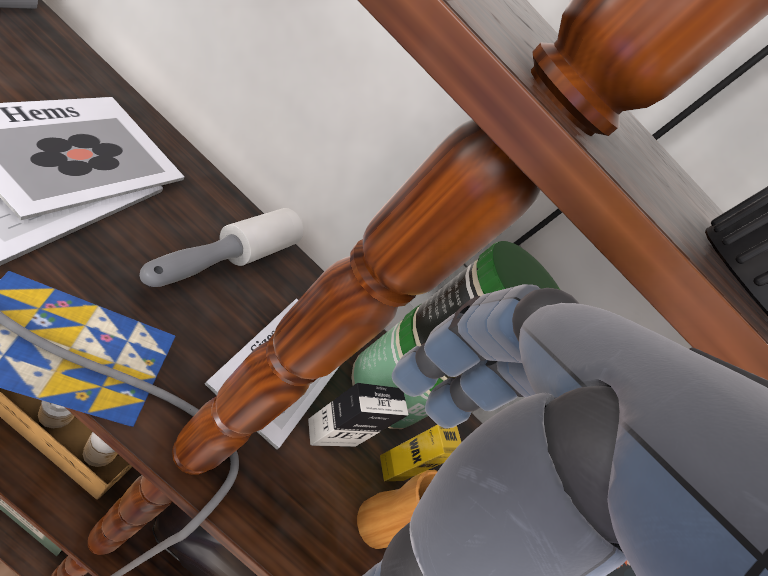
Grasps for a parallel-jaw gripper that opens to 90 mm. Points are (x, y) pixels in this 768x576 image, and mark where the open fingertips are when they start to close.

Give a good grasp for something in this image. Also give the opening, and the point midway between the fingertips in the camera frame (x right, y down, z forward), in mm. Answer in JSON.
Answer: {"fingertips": [[215, 220], [257, 275]], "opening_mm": 88, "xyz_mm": [-182, -49, 540]}

